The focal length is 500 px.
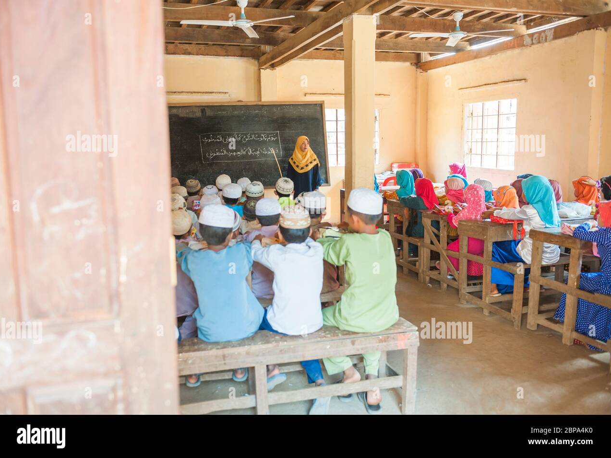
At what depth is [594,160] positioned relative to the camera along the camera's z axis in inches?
249

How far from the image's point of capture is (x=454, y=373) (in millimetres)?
3044

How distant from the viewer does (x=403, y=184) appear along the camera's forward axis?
572 centimetres

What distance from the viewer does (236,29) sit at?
719cm

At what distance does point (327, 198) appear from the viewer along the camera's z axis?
9.55 metres

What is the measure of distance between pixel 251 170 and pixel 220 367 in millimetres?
5150

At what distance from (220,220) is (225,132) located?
16.3 ft

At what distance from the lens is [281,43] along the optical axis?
7359 millimetres

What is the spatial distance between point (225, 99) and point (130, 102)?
7.92 metres

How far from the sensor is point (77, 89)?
1.04 meters

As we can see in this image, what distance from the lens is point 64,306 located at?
109cm

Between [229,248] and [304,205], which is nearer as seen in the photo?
[229,248]

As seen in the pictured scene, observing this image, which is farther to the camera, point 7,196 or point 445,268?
point 445,268

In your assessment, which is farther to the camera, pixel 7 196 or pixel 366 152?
pixel 366 152

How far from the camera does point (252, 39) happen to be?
24.6ft

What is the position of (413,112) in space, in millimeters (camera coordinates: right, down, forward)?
(2158, -2320, 9987)

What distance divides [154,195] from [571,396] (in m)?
2.64

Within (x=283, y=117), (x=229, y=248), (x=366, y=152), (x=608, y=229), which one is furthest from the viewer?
(x=283, y=117)

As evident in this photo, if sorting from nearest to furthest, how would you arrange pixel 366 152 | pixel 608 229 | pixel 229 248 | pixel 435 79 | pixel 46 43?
pixel 46 43, pixel 229 248, pixel 608 229, pixel 366 152, pixel 435 79

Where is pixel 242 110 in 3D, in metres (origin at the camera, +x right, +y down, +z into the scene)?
(-0.91, -1.71, 7.21)

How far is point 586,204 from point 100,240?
5.28 m

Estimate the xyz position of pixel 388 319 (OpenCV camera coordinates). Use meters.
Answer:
(0.42, 0.46, 2.53)

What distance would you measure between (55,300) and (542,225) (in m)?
3.66
